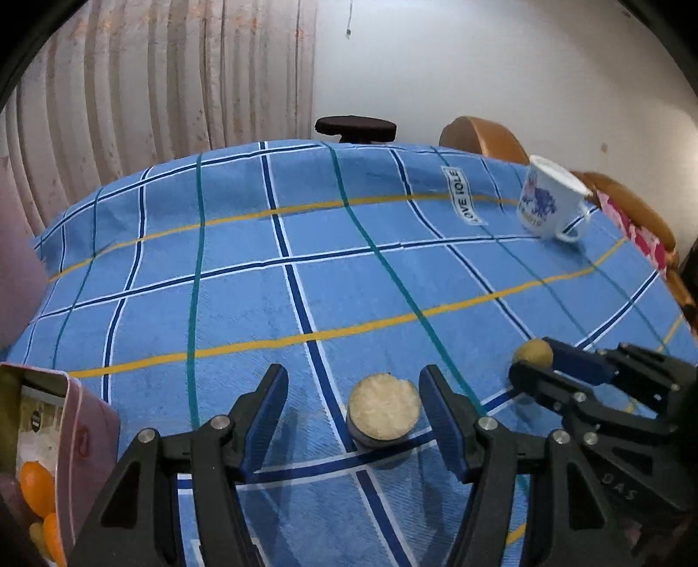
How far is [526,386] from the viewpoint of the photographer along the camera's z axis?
0.124 m

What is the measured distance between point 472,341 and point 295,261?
150mm

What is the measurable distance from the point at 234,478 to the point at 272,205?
25.8cm

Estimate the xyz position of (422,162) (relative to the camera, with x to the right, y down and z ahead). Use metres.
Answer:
(0.089, -0.173, 0.297)

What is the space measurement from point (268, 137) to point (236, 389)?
198.3 cm

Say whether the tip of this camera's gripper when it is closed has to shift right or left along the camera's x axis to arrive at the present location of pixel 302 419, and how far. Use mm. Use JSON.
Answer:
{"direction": "left", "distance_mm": 26}

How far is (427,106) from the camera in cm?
183.3

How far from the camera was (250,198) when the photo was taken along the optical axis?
0.258 metres

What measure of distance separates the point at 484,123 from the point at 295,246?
4.734ft

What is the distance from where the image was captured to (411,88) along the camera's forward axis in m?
1.741

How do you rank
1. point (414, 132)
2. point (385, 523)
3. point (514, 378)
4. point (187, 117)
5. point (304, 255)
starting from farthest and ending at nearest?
point (414, 132) > point (187, 117) > point (304, 255) > point (514, 378) > point (385, 523)

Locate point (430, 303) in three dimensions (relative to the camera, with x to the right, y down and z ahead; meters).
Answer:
(0.059, 0.002, 0.195)

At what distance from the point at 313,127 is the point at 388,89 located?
0.771 meters

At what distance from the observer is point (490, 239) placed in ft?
0.899

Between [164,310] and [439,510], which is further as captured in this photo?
[164,310]

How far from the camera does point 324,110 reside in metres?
2.004

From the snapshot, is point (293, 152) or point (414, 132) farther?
point (414, 132)

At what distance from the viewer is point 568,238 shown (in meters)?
0.280

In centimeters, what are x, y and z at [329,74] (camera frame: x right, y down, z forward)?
(-19.4, -201.1, 174.7)

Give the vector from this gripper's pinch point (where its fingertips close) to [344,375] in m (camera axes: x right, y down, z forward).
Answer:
(-0.004, 0.008, 0.020)

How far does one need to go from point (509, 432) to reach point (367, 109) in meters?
2.589

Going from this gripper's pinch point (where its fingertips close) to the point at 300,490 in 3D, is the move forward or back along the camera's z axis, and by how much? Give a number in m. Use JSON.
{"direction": "back", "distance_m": 0.027}

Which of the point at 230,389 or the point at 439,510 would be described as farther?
the point at 230,389

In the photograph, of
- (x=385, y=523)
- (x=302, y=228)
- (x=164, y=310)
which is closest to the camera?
(x=385, y=523)

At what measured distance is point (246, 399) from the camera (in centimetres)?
9.0

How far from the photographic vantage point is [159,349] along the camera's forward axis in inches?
5.73

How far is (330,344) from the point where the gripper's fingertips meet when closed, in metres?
0.037
